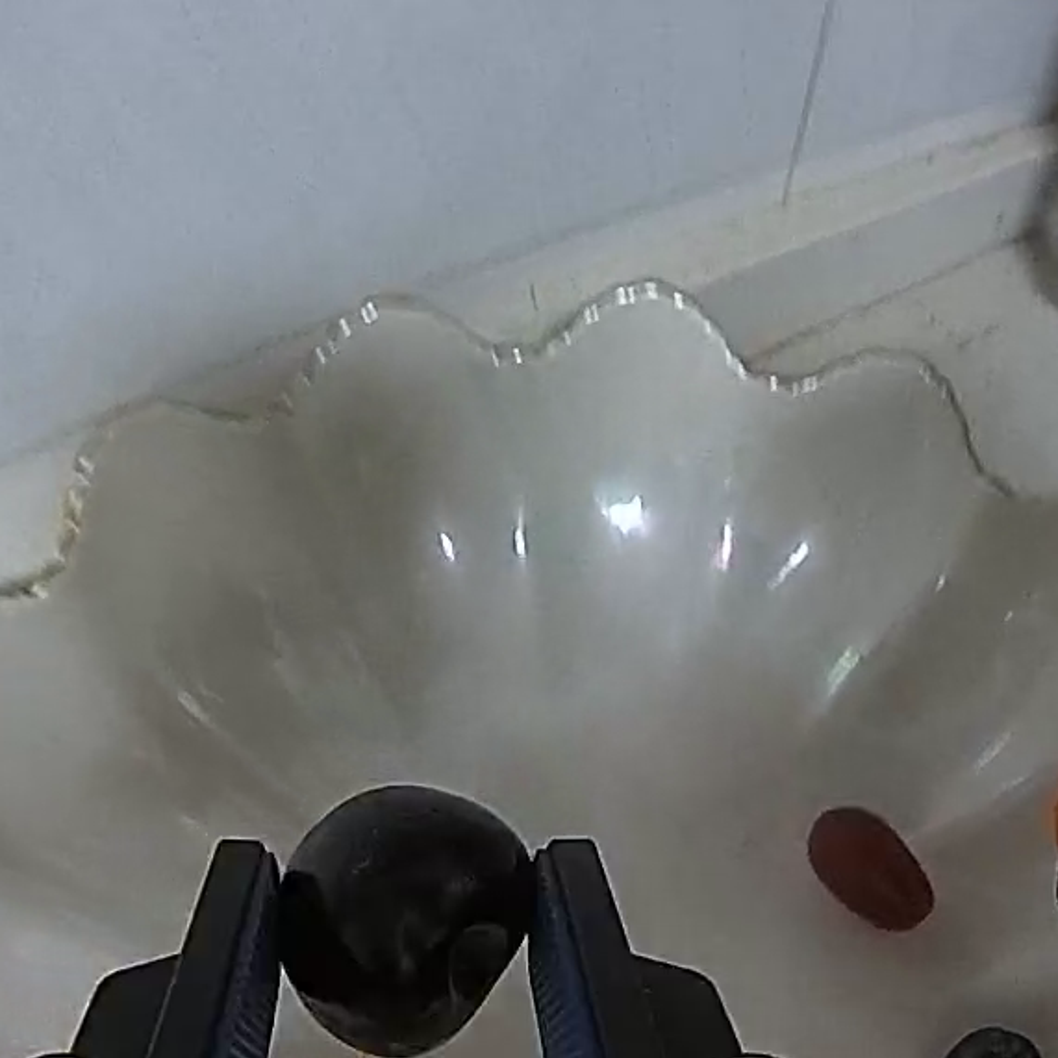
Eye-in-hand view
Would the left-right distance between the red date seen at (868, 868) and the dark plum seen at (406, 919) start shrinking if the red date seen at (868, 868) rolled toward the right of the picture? no
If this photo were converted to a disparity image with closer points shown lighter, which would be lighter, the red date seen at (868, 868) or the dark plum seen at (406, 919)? the dark plum
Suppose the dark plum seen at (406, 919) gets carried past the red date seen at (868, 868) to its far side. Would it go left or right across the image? right
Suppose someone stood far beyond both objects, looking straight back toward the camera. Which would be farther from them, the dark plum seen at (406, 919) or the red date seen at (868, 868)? the dark plum
